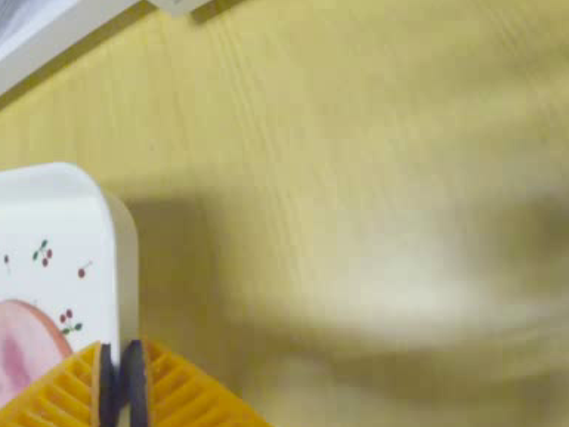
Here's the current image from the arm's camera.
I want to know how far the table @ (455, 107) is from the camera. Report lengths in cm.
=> 19.2
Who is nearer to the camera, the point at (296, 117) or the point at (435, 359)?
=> point at (435, 359)
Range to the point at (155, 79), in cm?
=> 25.8
